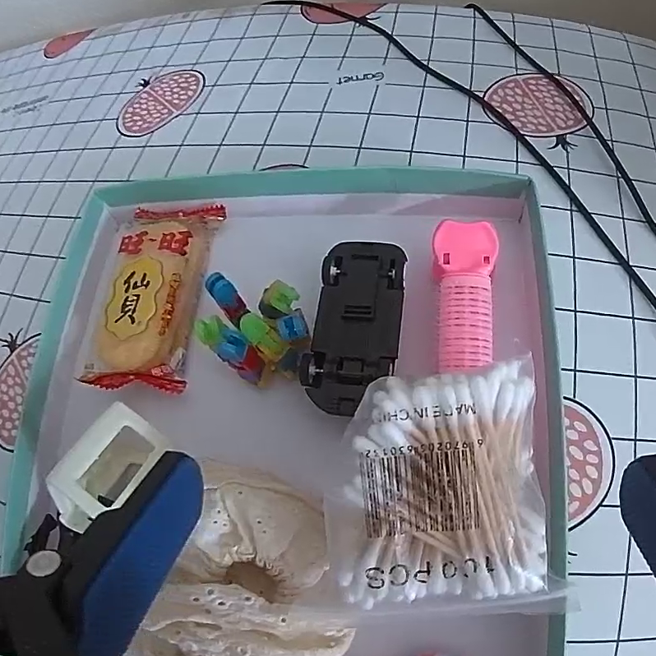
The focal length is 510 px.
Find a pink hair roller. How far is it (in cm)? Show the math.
Pixel: (464, 246)
Edge pixels: (438, 295), (492, 295)
Apparent size = 492 - 438 = 54 px
True size ≈ 2.1 cm
Distance = focal length · true size / apparent size = 510 · 2.1 / 54 = 19.8 cm
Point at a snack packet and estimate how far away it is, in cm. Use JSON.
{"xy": [144, 312], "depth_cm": 20.1}
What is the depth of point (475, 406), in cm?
14.4
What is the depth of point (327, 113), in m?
0.290
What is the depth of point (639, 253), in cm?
23.8
